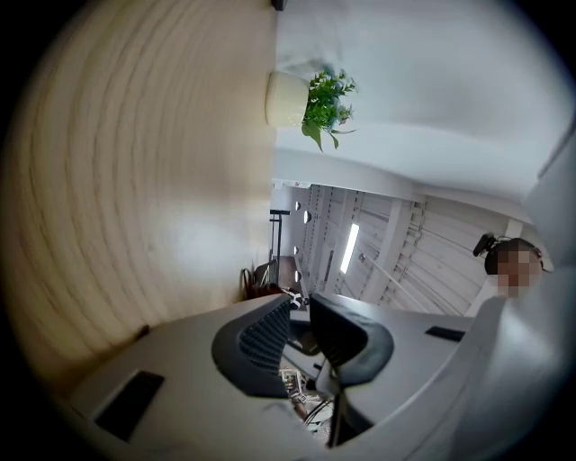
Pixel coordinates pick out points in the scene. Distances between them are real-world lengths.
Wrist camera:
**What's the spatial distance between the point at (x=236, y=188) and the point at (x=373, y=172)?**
1.57 metres

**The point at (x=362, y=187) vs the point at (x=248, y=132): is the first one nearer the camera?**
No

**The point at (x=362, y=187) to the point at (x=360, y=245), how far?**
2.18 metres

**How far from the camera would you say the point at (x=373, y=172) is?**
1.31 metres

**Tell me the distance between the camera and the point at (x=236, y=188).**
0.13 metres

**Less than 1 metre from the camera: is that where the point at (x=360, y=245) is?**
No

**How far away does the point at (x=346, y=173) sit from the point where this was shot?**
1.28 metres

